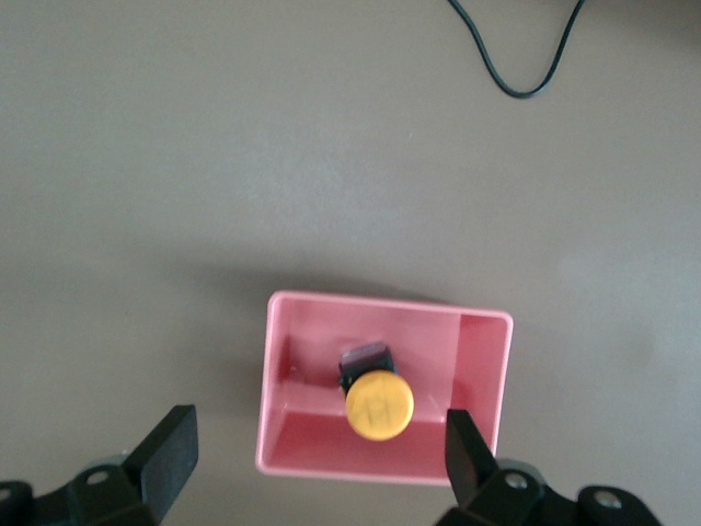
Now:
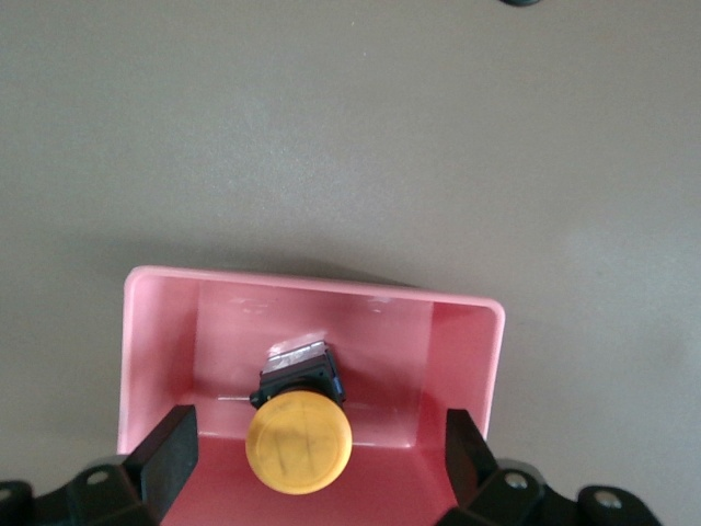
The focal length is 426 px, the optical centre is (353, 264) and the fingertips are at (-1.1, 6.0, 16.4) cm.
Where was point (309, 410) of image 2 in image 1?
[387, 383]
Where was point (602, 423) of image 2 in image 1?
[589, 404]
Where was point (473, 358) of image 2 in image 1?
[490, 355]
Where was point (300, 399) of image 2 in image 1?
[381, 376]
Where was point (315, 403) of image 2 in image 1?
[391, 379]
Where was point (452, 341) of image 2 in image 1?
[475, 342]
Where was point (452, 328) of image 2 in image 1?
[475, 333]
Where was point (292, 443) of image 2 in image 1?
[377, 405]
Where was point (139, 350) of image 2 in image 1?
[273, 347]
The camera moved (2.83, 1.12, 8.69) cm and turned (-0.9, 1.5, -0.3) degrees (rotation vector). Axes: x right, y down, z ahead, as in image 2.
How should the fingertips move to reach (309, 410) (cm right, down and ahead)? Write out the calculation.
In image 1: (387, 383)
Lens distortion: small
With the camera's turn undone = (387, 383) rotated by (0.9, -1.5, 0.3) degrees = (375, 376)
Parallax in x = 375 − 309 = 66 px
Pixels from centre = 375 − 353 = 22 px
Depth = (focal length × move right − pixels from centre × move ahead) ÷ parallax = (426 × 2.83 − 22 × 8.69) ÷ 66 = (1205.58 − 191.18) ÷ 66 = 1014.4 ÷ 66 = 15.4 cm
Right of the camera = (x − centre x) × depth ÷ focal length = (309 − 353) × 15.4 ÷ 426 = -1.6 cm
Down from the camera = (y − centre y) × depth ÷ focal length = (410 − 264) × 15.4 ÷ 426 = 5.3 cm
From the fingertips = (right, down, depth) − fingertips = (-1.6, 5.3, 15.4) − (-1.1, 6.0, 16.4) = (-0.5, -0.7, -1.0) cm
Would the fingertips close on that exact spot? yes
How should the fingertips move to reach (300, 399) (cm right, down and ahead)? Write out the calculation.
In image 1: (381, 376)
Lens distortion: small
With the camera's turn undone = (381, 376) rotated by (0.9, -1.5, 0.3) degrees = (369, 369)
Parallax in x = 369 − 300 = 69 px
Pixels from centre = 369 − 353 = 16 px
Depth = (focal length × move right − pixels from centre × move ahead) ÷ parallax = (426 × 2.83 − 16 × 8.69) ÷ 69 = (1205.58 − 139.04) ÷ 69 = 1066.54 ÷ 69 = 15.5 cm
Right of the camera = (x − centre x) × depth ÷ focal length = (300 − 353) × 15.5 ÷ 426 = -1.9 cm
Down from the camera = (y − centre y) × depth ÷ focal length = (399 − 264) × 15.5 ÷ 426 = 4.9 cm
From the fingertips = (right, down, depth) − fingertips = (-1.9, 4.9, 15.5) − (-1.1, 6.0, 16.4) = (-0.8, -1.1, -0.9) cm
Would the fingertips close on that exact spot? maybe
